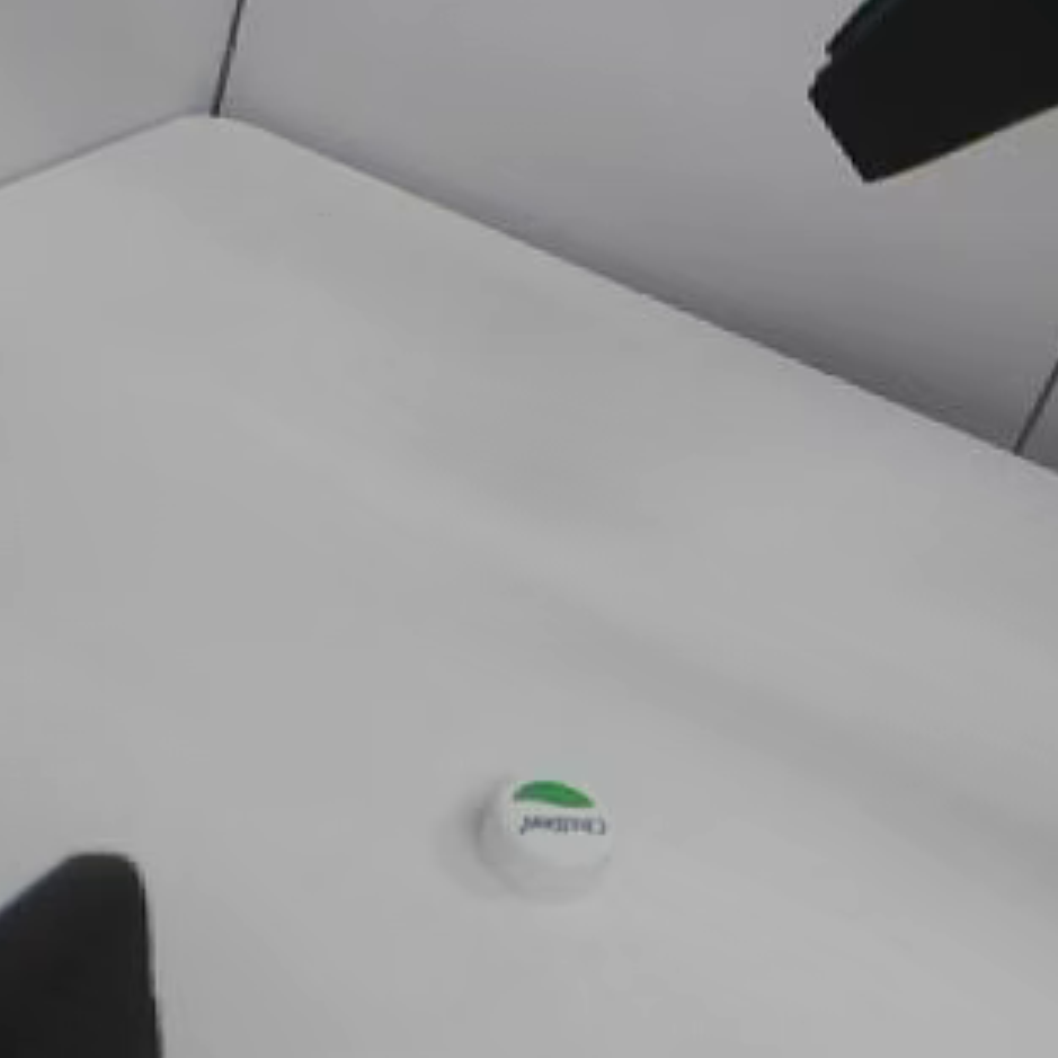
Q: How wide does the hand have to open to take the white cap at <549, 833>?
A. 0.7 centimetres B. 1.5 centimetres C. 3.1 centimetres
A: C.
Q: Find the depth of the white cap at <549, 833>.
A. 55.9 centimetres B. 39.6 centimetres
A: B.
